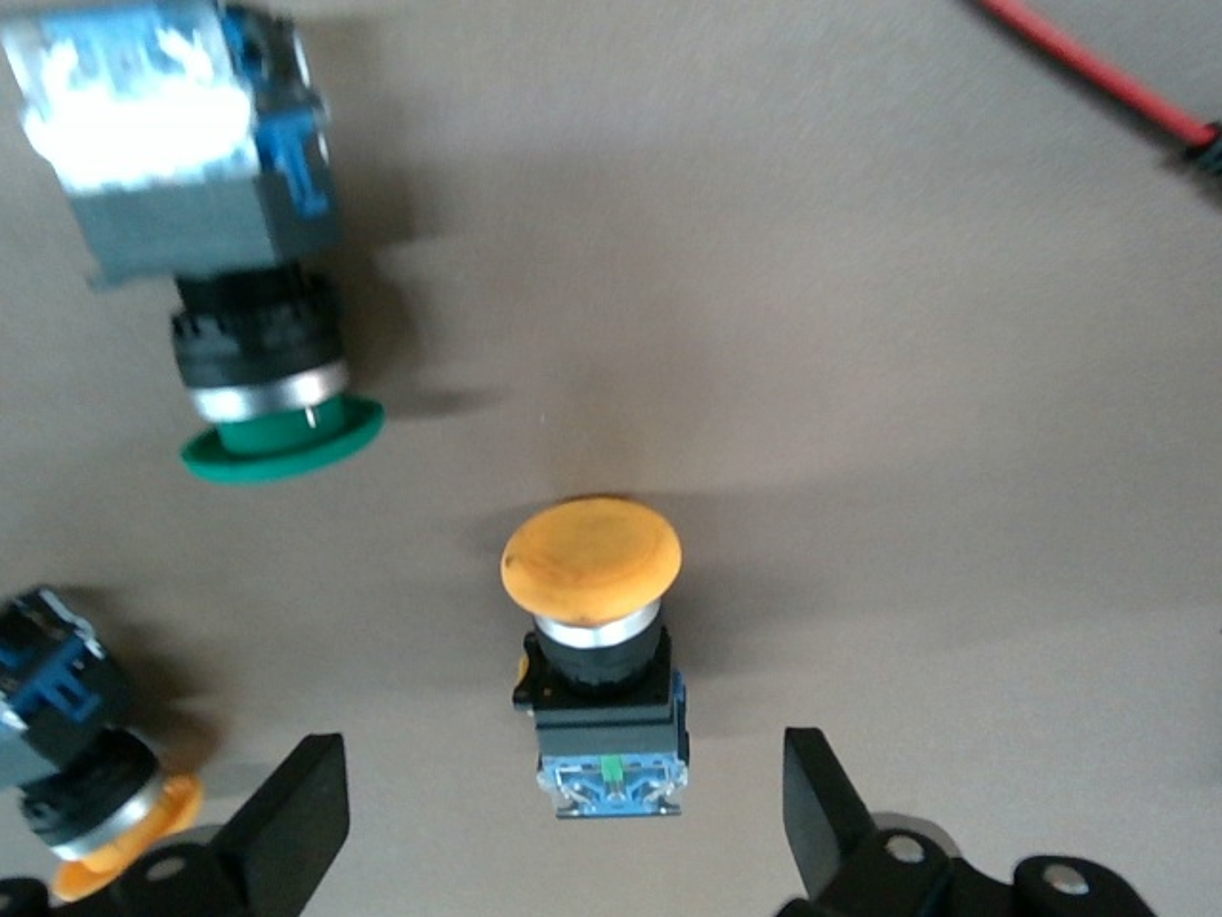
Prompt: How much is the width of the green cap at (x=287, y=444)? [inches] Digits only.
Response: 0.5

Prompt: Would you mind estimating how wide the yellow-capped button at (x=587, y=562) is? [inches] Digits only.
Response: 1.5

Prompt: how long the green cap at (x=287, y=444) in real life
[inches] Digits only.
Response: 1.4

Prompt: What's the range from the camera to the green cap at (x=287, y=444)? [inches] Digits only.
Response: 5.5

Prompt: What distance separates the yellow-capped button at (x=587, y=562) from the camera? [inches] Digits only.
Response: 6.1

